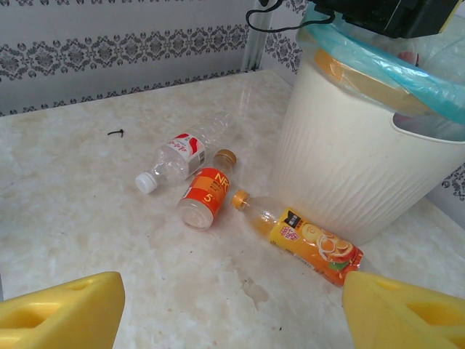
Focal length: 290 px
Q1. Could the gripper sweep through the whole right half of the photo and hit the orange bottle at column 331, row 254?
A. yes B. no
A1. A

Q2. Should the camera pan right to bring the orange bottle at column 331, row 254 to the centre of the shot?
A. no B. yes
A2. B

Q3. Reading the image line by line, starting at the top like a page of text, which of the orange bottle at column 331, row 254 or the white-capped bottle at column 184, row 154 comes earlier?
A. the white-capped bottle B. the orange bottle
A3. A

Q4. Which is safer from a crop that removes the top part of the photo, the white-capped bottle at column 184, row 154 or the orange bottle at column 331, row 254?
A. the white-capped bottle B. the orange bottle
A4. B

